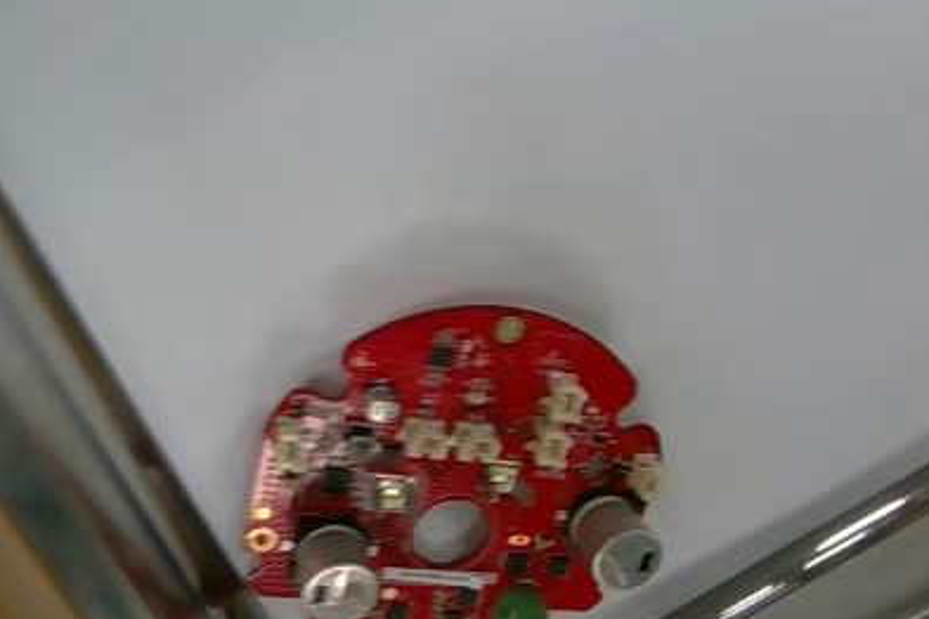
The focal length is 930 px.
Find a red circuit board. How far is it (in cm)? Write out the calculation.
Location: (507, 372)
Edge pixels: (262, 445), (570, 507)
Span in the image = sqrt((570 - 262)**2 + (507 - 445)**2) = 314 px
True span ~ 7.1 cm
Distance from the camera = focal length * true span / span in the image = 930 * 7.1 / 314 = 21.0 cm
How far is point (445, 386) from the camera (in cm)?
19.0
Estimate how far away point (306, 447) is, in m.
0.188
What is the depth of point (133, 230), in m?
0.180
